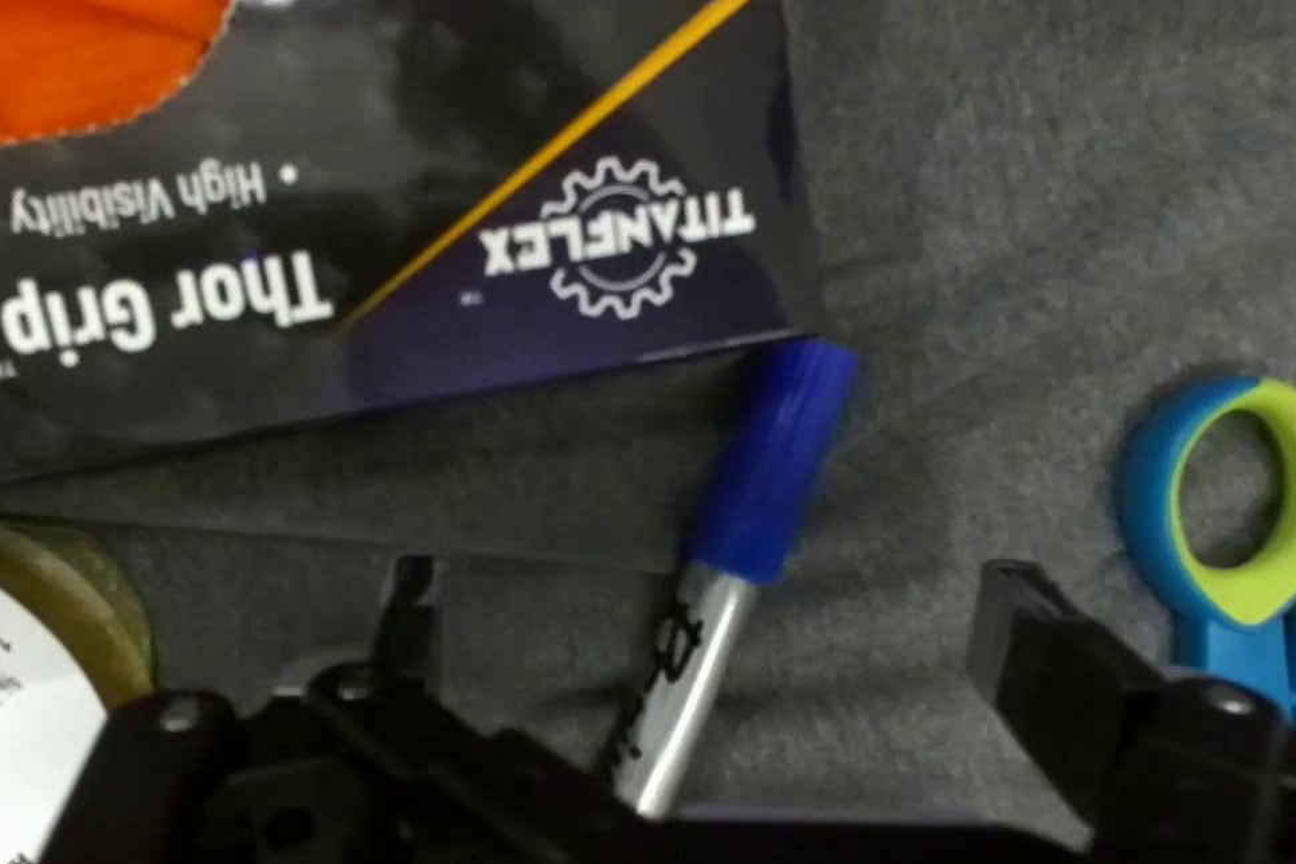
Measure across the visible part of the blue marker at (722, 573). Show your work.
Real size ≈ 1.6 cm
Opposite edges: (681, 557), (760, 588)
Size in the image = √((760 - 681)² + (588 - 557)²) = 85 px
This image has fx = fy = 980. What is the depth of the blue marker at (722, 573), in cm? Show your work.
Depth = focal length · real size / size in the image = 980 · 1.6 / 85 = 18.4 cm
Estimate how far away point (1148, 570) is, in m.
0.202
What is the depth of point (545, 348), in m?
0.135
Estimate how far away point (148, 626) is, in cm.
19.1
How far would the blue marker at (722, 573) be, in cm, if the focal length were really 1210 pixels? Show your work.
Depth = focal length · real size / size in the image = 1210 · 1.6 / 85 = 22.8 cm
